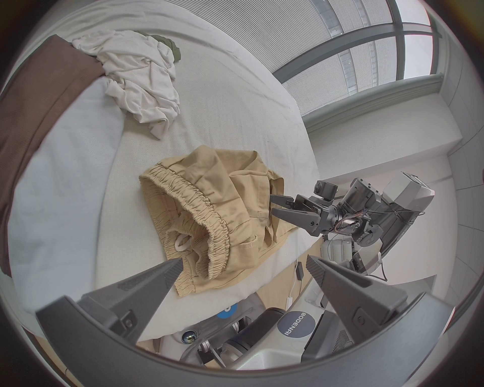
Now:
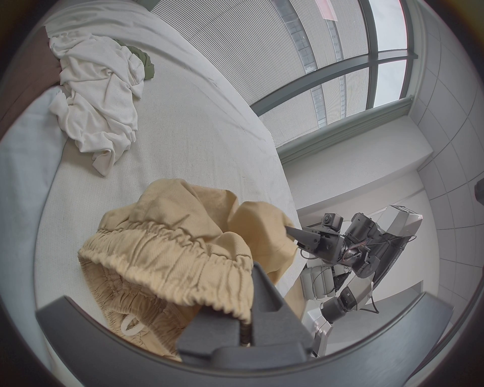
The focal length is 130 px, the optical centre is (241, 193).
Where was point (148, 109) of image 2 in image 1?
[183, 86]
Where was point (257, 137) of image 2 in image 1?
[281, 104]
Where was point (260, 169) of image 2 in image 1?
[284, 136]
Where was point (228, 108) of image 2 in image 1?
[250, 78]
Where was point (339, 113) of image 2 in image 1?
[370, 81]
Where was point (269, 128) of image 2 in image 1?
[295, 94]
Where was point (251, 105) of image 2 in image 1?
[274, 72]
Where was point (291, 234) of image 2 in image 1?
moved
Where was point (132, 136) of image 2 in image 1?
[177, 109]
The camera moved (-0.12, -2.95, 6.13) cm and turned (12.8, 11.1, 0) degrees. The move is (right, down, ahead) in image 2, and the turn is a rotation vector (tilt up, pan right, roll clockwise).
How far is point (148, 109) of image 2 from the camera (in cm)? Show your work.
Match in image 1: (183, 86)
Lens distortion: too large to triangulate
Depth by eye ≈ 19.7 cm
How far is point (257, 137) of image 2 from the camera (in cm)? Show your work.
Match in image 1: (281, 104)
Lens distortion: too large to triangulate
Depth by eye ≈ 82.1 cm
